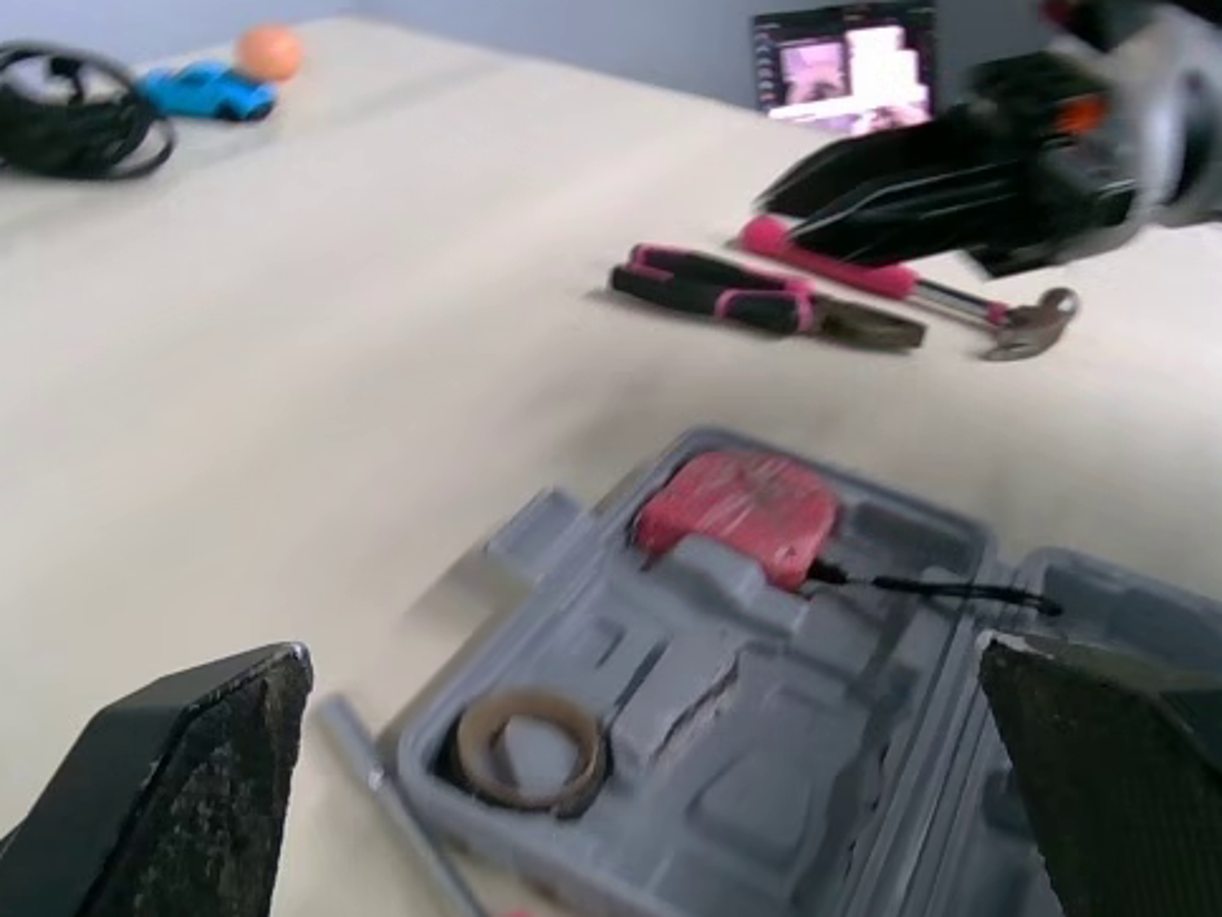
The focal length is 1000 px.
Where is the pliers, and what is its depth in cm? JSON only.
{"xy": [685, 281], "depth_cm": 47.0}
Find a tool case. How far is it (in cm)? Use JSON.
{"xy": [809, 807], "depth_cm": 24.8}
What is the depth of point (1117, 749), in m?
0.078
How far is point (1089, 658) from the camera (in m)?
0.088
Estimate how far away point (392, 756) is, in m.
0.250
